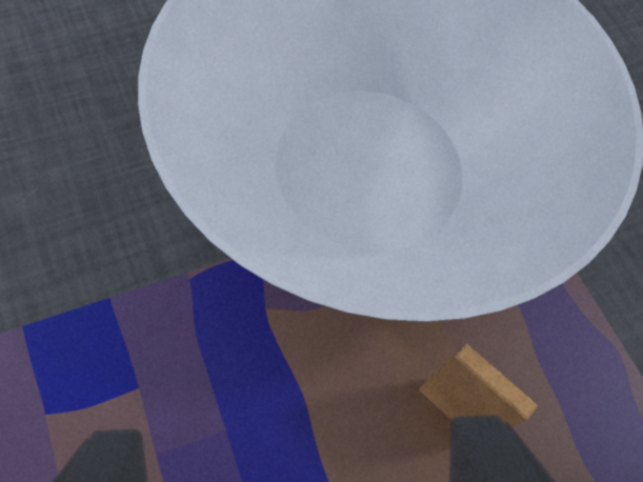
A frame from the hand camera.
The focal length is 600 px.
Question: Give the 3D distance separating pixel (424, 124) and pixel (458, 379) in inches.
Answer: 5.9in

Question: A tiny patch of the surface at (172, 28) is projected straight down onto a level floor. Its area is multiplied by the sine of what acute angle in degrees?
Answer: 33°

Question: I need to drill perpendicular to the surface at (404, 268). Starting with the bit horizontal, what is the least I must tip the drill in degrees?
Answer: 42°

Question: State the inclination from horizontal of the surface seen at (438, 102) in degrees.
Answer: 47°

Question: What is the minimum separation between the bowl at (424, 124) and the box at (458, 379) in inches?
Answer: 0.5in

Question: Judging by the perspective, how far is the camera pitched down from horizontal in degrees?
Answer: 63°

